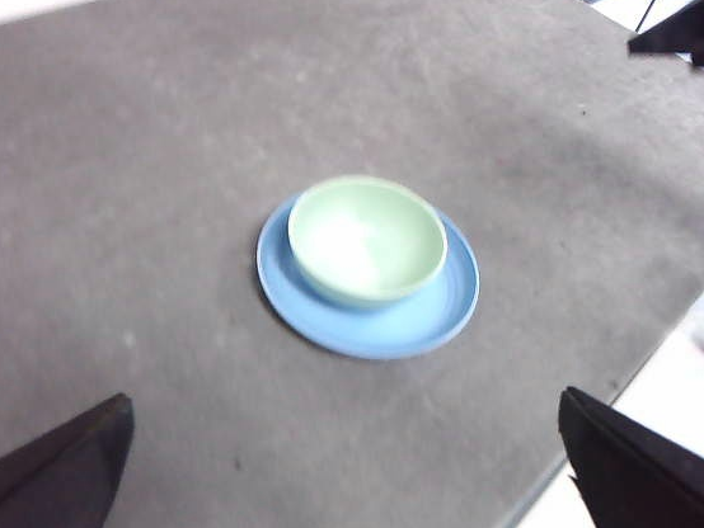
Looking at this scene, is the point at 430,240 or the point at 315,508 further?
the point at 430,240

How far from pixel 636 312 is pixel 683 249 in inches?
4.87

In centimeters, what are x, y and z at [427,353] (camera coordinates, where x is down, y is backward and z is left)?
(7.6, -48.8, -6.4)

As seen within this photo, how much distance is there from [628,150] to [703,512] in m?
0.73

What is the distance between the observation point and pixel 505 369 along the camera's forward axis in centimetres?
49.0

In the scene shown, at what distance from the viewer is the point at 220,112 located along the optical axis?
0.65 m

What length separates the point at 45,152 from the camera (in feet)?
1.85

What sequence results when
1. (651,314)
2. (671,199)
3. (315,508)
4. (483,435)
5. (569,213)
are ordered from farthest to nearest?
(671,199), (569,213), (651,314), (483,435), (315,508)

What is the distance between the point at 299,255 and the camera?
460mm

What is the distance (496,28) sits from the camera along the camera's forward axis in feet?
2.86

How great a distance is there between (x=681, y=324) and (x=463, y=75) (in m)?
0.42

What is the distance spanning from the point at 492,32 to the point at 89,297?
0.69m

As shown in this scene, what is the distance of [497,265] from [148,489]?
14.33 inches

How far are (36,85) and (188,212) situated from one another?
24.9 centimetres

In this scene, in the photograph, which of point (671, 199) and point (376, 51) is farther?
point (376, 51)

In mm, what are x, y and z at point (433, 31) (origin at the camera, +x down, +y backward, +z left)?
(-338, -841, -118)

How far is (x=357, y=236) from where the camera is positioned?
0.55 metres

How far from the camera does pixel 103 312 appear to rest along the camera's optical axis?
0.46 metres

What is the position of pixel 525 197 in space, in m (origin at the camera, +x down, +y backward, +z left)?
(-0.074, -0.638, -0.191)

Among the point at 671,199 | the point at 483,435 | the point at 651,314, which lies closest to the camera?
the point at 483,435

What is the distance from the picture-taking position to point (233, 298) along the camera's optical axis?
1.615ft

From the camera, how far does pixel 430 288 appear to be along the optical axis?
20.51 inches

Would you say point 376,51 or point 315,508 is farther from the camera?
point 376,51
